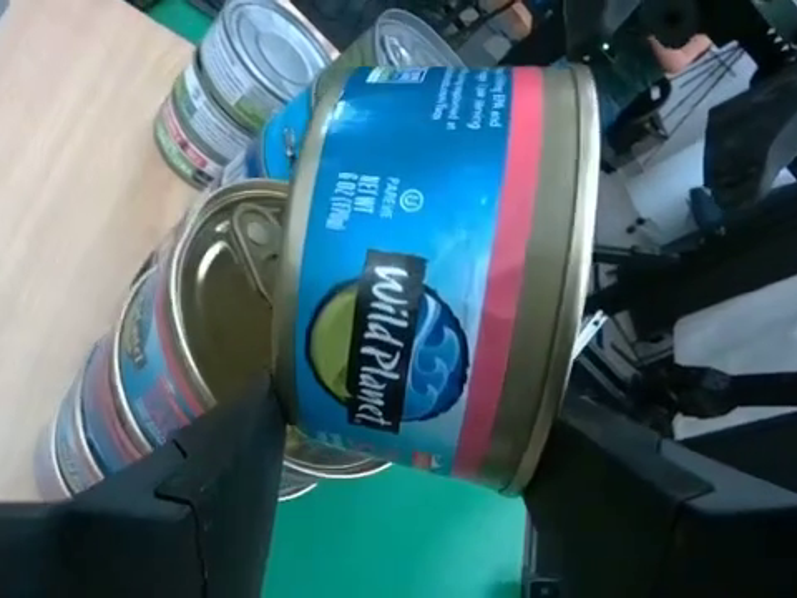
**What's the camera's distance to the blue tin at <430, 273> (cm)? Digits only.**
7.9

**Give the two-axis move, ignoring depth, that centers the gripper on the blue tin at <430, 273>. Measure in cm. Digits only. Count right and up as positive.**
0.3, 3.3

